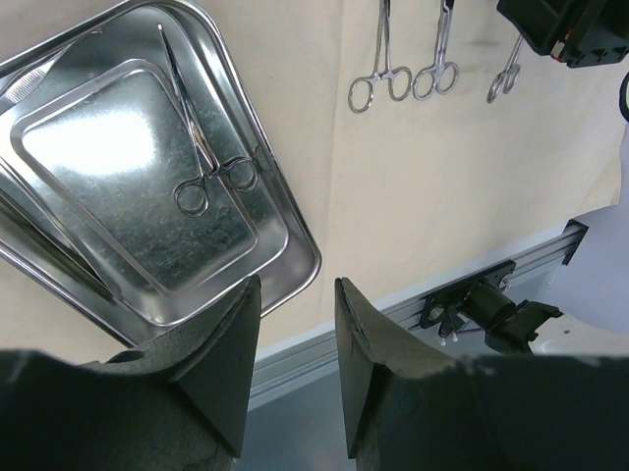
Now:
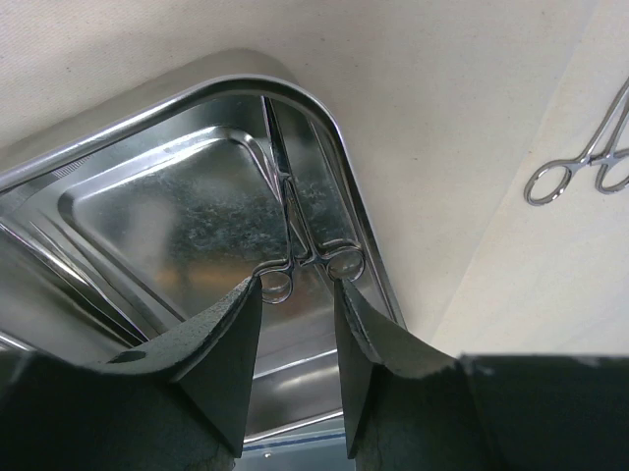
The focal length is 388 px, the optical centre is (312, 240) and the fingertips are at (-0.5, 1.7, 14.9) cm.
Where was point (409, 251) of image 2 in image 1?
[286, 159]
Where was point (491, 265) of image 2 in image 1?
[346, 167]
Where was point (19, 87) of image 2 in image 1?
out of view
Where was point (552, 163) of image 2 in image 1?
[358, 79]
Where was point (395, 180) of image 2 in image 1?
[263, 95]
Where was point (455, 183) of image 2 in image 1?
[302, 96]
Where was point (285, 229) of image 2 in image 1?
[193, 146]
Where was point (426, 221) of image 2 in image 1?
[292, 128]
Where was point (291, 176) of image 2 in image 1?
[190, 99]
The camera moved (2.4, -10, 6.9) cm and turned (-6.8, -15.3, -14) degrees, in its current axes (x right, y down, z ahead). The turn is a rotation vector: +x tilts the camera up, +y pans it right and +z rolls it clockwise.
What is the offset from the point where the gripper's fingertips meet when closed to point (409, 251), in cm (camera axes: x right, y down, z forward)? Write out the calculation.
Same point in image 1: (286, 159)
Lens distortion: small
With the camera's turn undone = (286, 159) rotated by (6.8, 15.3, 14) degrees = (418, 116)
Parallax in y = 116 - 251 = -135 px
Pixels from centre = 116 - 240 = -124 px
Depth = (focal length × move down - pixels from centre × move ahead) / parallax = (388 × (-10) - (-124) × 6.9) / (-135) = (-3880 - (-855.6)) / (-135) = -3024.4 / (-135) = 22.4 cm
Right of the camera = (x - centre x) × depth / focal length = (409 - 312) × 22.4 / 388 = 5.6 cm
Down from the camera = (y - centre y) × depth / focal length = (251 - 240) × 22.4 / 388 = 0.6 cm
Offset = (right, down, depth) - fingertips = (5.6, 0.6, 22.4) - (-0.5, 1.7, 14.9) = (6.1, -1.1, 7.5) cm
Between the fingers? no
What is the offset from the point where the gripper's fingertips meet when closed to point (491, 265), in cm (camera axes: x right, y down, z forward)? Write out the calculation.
Same point in image 1: (346, 167)
Lens distortion: small
With the camera's turn undone = (346, 167) rotated by (6.8, 15.3, 14) degrees = (482, 136)
Parallax in y = 136 - 265 = -129 px
Pixels from centre = 136 - 240 = -104 px
Depth = (focal length × move down - pixels from centre × move ahead) / parallax = (388 × (-10) - (-104) × 6.9) / (-129) = (-3880 - (-717.6)) / (-129) = -3162.4 / (-129) = 24.5 cm
Right of the camera = (x - centre x) × depth / focal length = (491 - 312) × 24.5 / 388 = 11.3 cm
Down from the camera = (y - centre y) × depth / focal length = (265 - 240) × 24.5 / 388 = 1.6 cm
Offset = (right, down, depth) - fingertips = (11.3, 1.6, 24.5) - (-0.5, 1.7, 14.9) = (11.8, -0.1, 9.6) cm
Between the fingers? no
